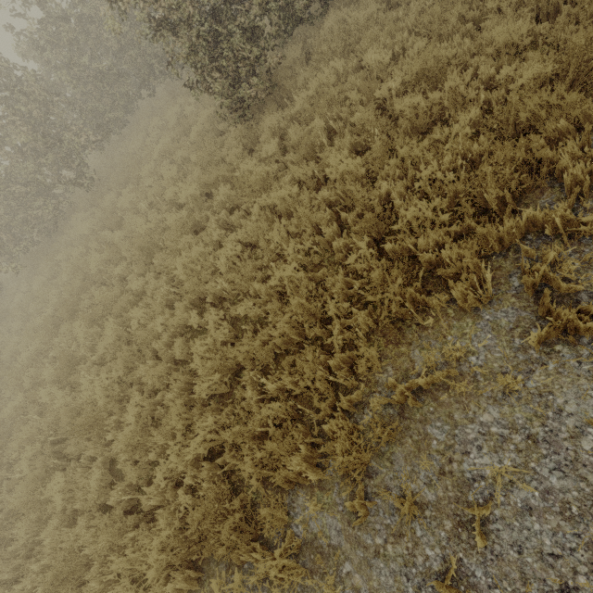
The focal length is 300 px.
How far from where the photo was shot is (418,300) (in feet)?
12.3

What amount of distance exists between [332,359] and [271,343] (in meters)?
0.92

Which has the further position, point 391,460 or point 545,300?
point 391,460

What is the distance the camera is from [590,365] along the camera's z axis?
2666 mm

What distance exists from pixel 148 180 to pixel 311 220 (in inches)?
295

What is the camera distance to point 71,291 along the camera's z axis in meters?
8.94

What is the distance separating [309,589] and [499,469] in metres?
2.25

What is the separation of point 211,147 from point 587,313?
8244 mm

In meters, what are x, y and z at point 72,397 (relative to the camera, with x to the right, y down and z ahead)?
(-5.18, 2.33, 6.87)

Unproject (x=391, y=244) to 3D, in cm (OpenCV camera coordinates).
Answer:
(145, -80, 452)

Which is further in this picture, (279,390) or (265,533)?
(279,390)

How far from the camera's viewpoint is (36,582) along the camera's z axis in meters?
4.80

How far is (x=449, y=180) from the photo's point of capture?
4.05 meters

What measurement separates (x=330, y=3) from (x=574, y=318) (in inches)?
425

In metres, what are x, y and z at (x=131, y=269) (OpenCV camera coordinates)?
(-4.61, -0.76, 8.27)

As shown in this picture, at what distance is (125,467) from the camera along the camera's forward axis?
15.9 ft

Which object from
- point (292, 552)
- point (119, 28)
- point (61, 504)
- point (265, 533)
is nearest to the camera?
point (292, 552)

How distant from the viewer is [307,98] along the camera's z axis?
6.94 metres

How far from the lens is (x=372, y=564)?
9.30ft

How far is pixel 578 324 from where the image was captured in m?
2.64

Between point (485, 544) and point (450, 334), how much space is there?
1.89 m

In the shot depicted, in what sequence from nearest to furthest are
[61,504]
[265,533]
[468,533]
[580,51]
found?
[468,533] < [265,533] < [580,51] < [61,504]

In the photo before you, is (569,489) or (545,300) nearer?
(569,489)
